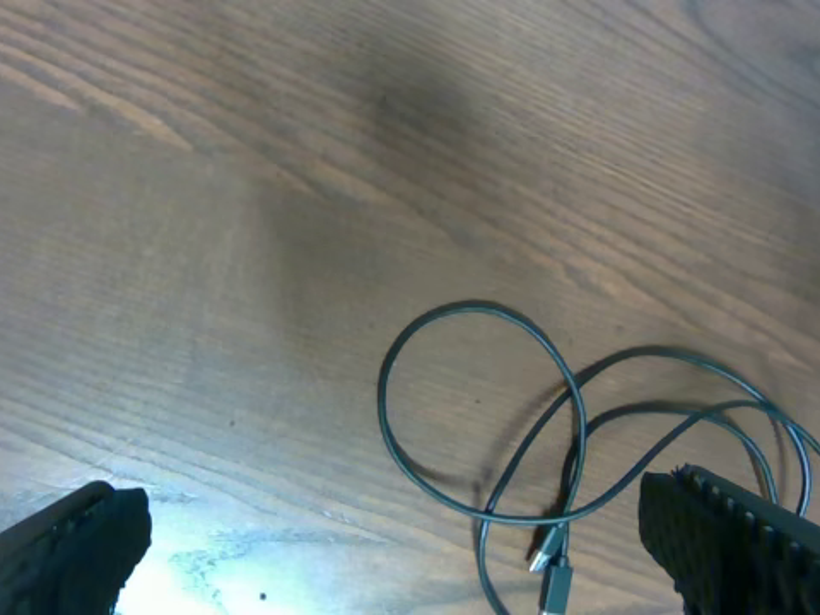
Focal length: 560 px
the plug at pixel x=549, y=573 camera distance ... 0.331 m.
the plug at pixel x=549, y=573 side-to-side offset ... 0.096 m right.
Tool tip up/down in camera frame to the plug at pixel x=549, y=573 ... Down.
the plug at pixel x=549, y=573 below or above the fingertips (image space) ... Below.
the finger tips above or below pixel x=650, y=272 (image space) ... Below.
